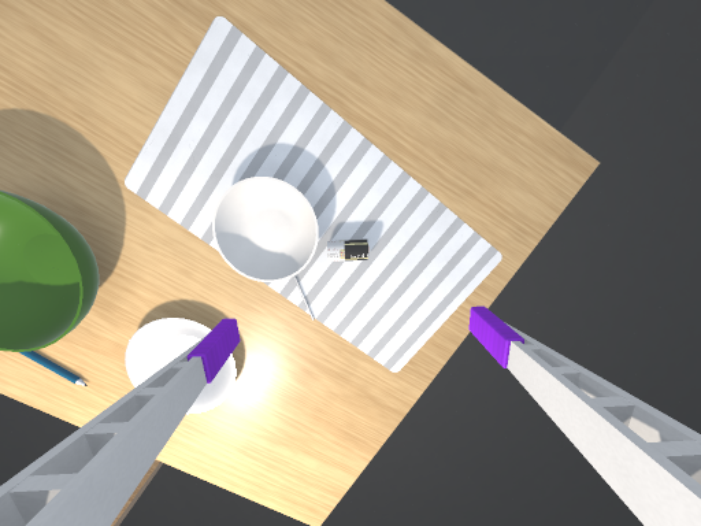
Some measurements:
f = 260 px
From the viewpoint of this photo, the surface at (155, 126) is 29.9 cm away.
Measured from the camera, the closer of the battery near (348, 249) and the pen near (54, 367) is the battery.
Looking at the surface at (332, 404) and the bowl near (264, 229), the one further back is the surface at (332, 404).
In camera coordinates, the surface at (696, 285) has a depth of 118.8 cm.
Measured from the camera, the surface at (542, 223) is 33.1 cm away.
The range from the camera to the plate near (169, 345) is 35.9 cm.
Going straight from the plate near (169, 345) to the battery near (348, 249) covers 28.8 cm.
Looking through the camera, the surface at (651, 362) is about 127.7 cm away.
